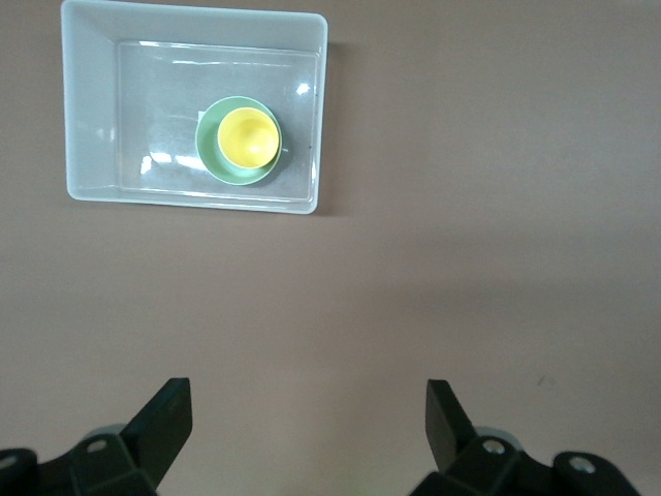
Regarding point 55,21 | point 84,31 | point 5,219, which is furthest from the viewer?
point 5,219

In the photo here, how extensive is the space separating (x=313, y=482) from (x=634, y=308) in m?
0.595

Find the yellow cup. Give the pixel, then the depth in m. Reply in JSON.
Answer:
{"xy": [249, 138], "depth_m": 0.570}

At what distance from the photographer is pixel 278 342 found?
636 mm

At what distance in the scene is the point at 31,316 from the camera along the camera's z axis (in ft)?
2.062

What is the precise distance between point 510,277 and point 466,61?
0.330 meters

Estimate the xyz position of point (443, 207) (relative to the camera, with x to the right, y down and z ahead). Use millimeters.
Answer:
(167, -69, 607)

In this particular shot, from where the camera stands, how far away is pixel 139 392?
2.125 feet

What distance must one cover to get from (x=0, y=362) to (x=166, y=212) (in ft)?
1.213

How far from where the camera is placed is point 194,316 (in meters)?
0.630

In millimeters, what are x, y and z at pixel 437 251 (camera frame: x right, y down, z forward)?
(159, -1, 616)

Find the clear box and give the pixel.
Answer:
[196, 11]

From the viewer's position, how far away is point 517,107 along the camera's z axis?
58.7cm

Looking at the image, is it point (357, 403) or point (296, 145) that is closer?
point (296, 145)

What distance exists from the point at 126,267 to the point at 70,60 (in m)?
0.290

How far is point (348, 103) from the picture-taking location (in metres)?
0.586

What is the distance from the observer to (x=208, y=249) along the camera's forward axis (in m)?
0.616

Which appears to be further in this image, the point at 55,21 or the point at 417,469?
the point at 417,469

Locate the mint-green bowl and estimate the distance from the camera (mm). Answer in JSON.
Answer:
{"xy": [211, 155], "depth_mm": 576}

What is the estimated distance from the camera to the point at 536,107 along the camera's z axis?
1.925 ft
